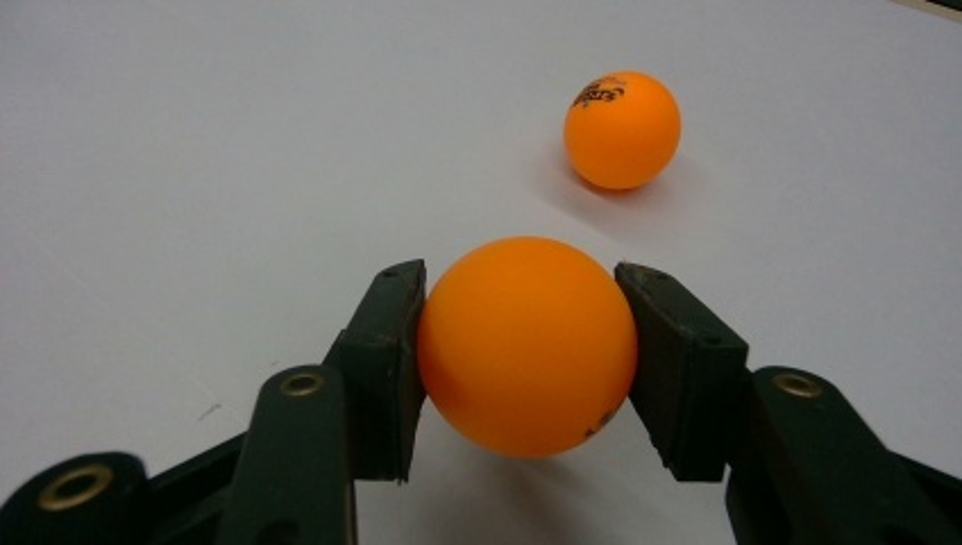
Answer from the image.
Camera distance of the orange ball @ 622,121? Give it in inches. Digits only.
6.1
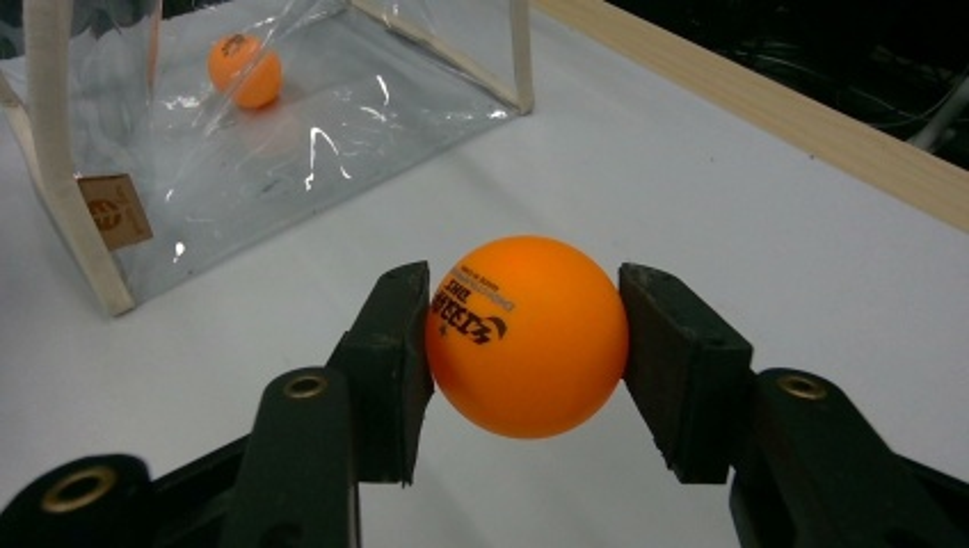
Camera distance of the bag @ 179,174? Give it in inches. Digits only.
10.8
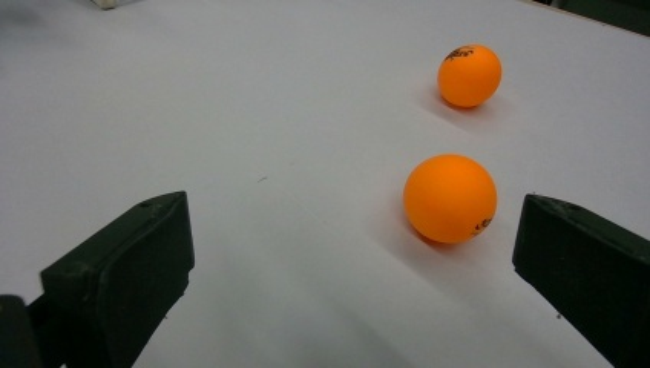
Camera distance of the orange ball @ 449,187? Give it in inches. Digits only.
5.4
